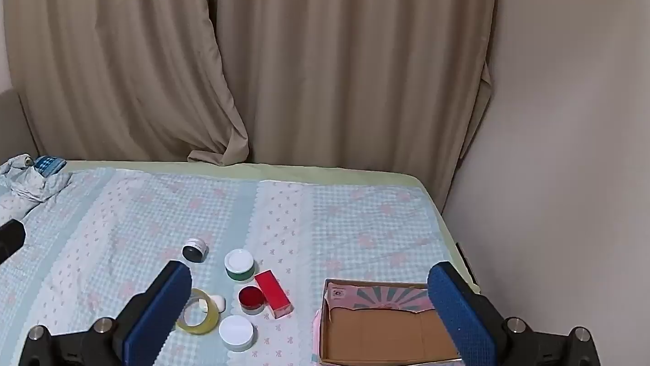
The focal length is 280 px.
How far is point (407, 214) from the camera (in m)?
0.815
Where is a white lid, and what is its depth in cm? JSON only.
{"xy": [239, 264], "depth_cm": 60.3}
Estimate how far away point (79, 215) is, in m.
0.712
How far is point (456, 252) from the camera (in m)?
0.696
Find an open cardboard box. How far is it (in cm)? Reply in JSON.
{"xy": [388, 332], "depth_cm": 51.8}
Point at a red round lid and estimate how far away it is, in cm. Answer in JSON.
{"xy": [251, 299], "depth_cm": 54.8}
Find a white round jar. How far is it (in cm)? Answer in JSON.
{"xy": [236, 332], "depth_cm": 48.4}
